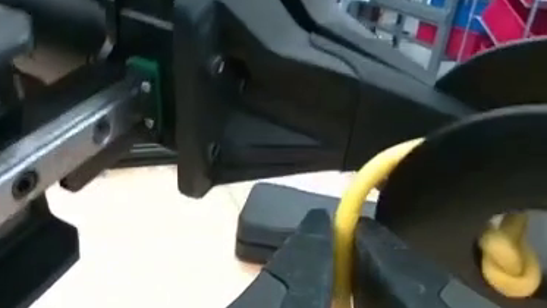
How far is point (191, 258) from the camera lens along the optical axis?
415 millimetres

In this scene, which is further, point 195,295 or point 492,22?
point 492,22

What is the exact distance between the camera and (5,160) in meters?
0.088

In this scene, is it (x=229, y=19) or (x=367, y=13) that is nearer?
(x=229, y=19)

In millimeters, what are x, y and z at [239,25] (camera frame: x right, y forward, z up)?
(-8, 108, 29)

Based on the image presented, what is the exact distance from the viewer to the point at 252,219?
16.32 inches

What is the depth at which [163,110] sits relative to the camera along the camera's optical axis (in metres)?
0.118

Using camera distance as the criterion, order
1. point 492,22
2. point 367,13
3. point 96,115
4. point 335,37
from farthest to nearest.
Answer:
point 367,13
point 492,22
point 335,37
point 96,115

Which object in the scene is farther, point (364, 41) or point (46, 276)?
point (364, 41)

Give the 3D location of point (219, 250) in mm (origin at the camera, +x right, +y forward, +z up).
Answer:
(-48, 430, -86)

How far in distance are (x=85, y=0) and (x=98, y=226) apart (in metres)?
0.353

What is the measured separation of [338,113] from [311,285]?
57 millimetres

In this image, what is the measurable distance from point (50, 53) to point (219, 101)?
2.02 inches

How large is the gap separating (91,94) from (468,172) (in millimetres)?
84

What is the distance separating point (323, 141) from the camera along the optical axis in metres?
0.124

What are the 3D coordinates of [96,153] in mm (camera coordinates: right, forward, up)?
(-40, 110, 0)

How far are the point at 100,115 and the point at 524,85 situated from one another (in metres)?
0.096

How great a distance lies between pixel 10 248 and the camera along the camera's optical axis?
0.108m

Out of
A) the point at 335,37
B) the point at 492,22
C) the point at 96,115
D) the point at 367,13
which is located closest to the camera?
the point at 96,115

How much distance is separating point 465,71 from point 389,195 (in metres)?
0.038

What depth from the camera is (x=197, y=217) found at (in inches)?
18.55

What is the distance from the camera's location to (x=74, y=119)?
4.04 inches

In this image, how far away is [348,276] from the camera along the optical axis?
0.095 metres
